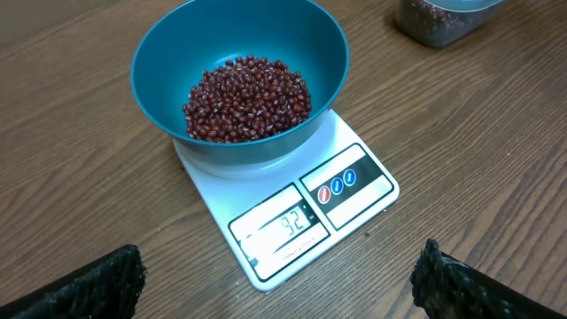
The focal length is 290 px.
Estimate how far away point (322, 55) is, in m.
0.258
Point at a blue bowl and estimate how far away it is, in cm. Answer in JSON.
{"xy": [211, 31], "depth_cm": 27.6}
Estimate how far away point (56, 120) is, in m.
0.329
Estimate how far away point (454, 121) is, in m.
0.306
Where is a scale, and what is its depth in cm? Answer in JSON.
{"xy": [290, 203], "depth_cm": 24.9}
